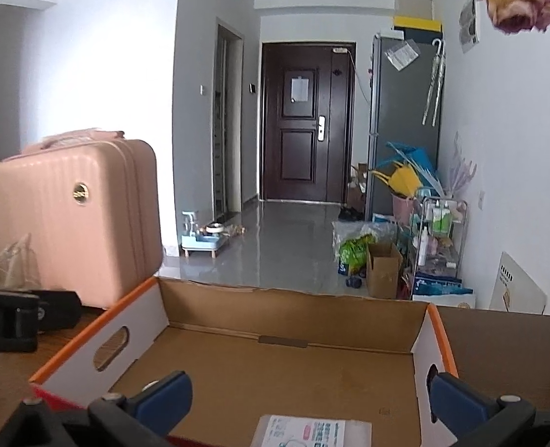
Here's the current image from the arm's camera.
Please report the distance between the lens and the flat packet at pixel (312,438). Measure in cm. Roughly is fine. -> 21
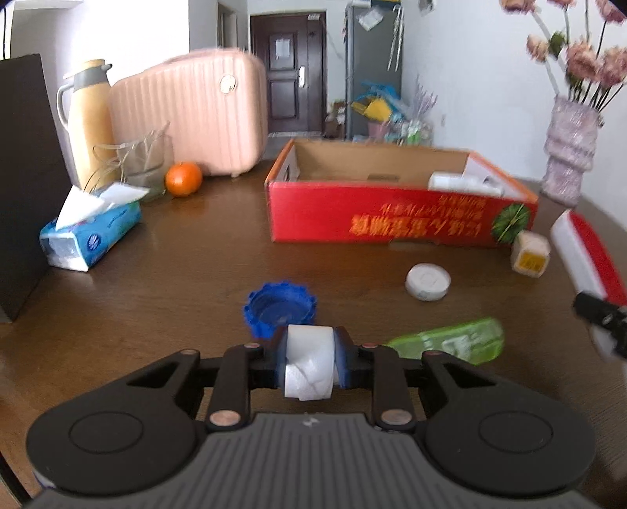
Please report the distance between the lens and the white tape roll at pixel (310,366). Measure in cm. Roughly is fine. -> 12
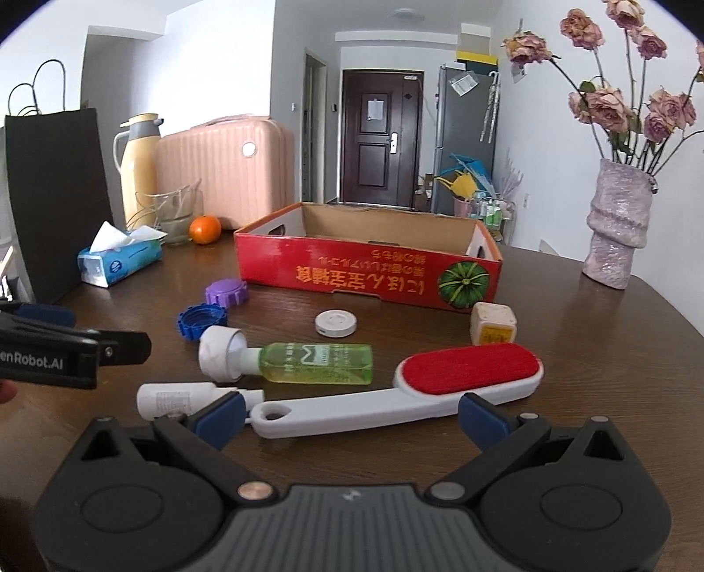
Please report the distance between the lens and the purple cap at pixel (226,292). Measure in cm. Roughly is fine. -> 37
